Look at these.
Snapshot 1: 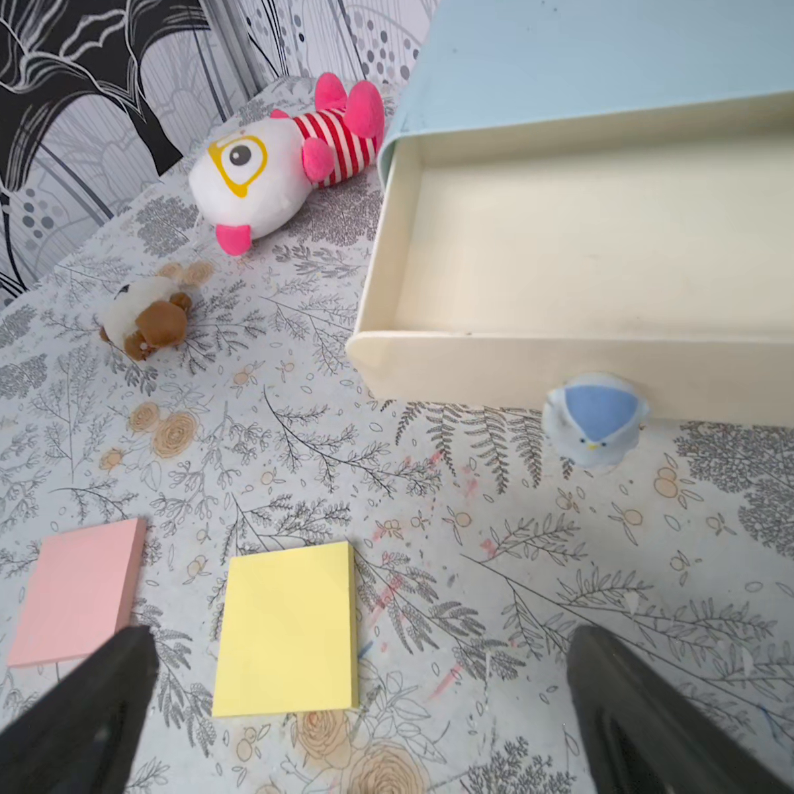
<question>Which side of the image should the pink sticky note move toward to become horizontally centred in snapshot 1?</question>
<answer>right</answer>
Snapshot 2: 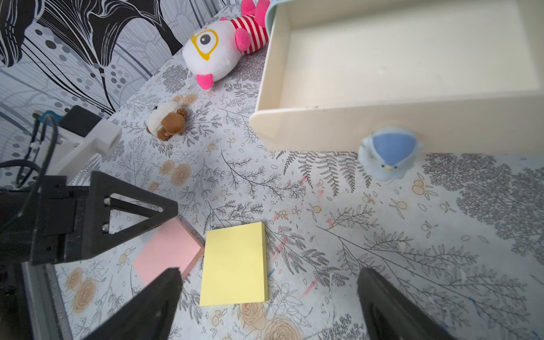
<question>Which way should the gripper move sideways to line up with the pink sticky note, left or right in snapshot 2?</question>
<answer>left</answer>
